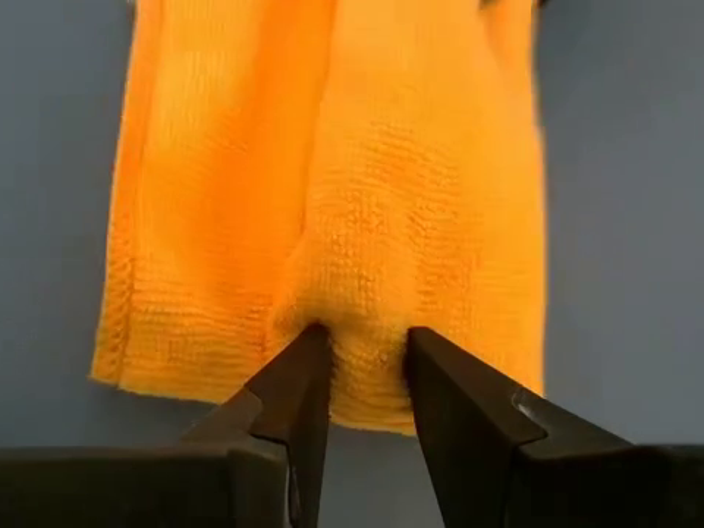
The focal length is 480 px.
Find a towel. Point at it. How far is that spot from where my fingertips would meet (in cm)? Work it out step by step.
Where the fingertips would meet: pixel (367, 351), depth ≈ 11.0 cm
Towel: pixel (327, 195), depth ≈ 10.2 cm
Ahead = object depth - fingertip depth = 10.2 - 11.0 = -0.8 cm
Right of the fingertips ≈ -0.9 cm
Down from the fingertips ≈ -3.5 cm
Straight-line distance = sqrt(ahead^2 + right^2 + down^2) = sqrt((-0.8)^2 + (-0.9)^2 + (-3.5)^2) = 3.7 cm
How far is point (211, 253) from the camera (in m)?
0.110
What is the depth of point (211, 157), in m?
0.112
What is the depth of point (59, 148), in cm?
11.8
